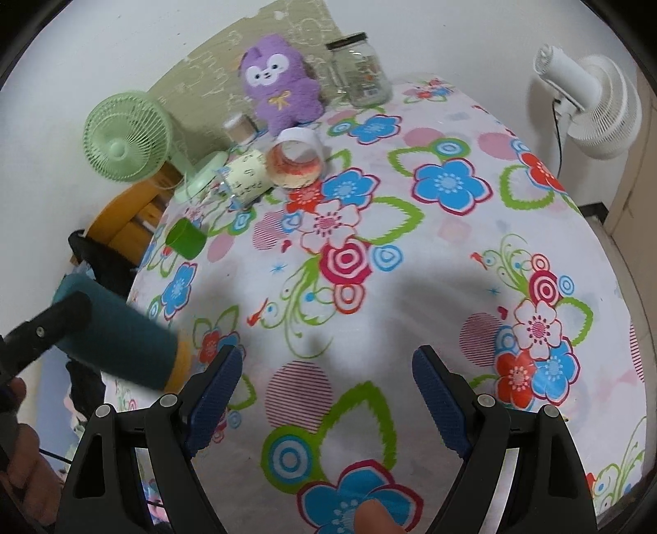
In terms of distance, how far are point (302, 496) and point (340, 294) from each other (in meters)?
0.16

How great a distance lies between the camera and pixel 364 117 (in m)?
0.35

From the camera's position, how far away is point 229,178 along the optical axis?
28.7 centimetres

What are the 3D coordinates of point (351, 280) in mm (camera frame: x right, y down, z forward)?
(20, -1, 206)

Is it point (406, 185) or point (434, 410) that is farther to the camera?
point (406, 185)

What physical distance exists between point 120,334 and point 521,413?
0.671ft

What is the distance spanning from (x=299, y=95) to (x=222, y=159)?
241 millimetres

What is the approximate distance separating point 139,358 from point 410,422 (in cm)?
17.8

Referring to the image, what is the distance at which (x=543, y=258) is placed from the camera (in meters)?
0.14

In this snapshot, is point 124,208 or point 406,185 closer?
point 406,185

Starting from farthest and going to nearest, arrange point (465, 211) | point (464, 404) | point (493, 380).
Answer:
point (465, 211), point (493, 380), point (464, 404)

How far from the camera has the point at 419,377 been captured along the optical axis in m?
0.10

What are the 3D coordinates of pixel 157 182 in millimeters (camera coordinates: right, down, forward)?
(-490, -287, 574)

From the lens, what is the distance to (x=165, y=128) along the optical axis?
34.3 centimetres

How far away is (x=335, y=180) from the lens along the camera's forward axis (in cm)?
28.6

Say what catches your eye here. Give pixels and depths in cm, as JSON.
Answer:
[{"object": "teal cup", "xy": [119, 337], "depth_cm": 11.4}]

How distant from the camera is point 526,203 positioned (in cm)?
16.7

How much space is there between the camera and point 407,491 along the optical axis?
11.0cm
